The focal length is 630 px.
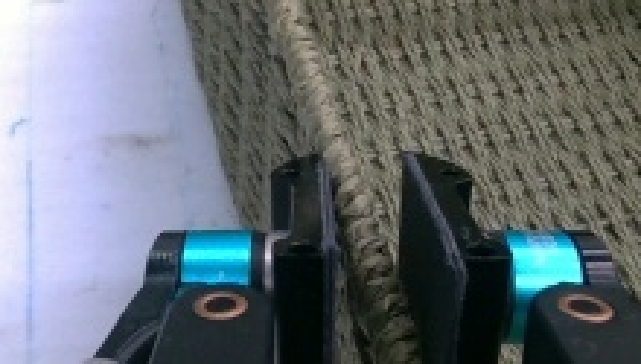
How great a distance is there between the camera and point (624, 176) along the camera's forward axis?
24.9 centimetres

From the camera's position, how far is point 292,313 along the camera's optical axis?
0.08 metres

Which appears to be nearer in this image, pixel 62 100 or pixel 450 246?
pixel 450 246

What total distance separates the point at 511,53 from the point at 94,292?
7.77 inches

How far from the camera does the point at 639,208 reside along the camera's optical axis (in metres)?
0.24

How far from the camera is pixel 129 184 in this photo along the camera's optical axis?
23.2 centimetres

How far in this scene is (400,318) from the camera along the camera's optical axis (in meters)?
0.09

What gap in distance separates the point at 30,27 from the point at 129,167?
3.37 inches

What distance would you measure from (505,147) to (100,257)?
15.8 cm

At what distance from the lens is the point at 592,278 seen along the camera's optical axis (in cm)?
8.3

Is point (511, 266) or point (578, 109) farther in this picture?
point (578, 109)

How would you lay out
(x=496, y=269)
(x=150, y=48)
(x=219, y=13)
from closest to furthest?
(x=496, y=269)
(x=219, y=13)
(x=150, y=48)

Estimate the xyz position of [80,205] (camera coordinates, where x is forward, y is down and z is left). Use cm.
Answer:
(22.5, 0.8, 8.6)

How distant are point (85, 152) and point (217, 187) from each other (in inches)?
2.03

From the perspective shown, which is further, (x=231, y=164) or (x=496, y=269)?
(x=231, y=164)

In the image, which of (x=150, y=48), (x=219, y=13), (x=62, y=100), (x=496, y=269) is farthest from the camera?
(x=150, y=48)

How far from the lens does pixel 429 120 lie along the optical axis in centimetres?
25.4

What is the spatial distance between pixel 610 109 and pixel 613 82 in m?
0.02

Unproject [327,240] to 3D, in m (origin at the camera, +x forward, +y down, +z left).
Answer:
(0.085, 0.008, -0.001)

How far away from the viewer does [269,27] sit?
0.14 meters

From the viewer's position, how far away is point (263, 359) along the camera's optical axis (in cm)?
6.5

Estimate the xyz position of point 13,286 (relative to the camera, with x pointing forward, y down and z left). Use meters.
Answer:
(0.205, 0.035, 0.101)
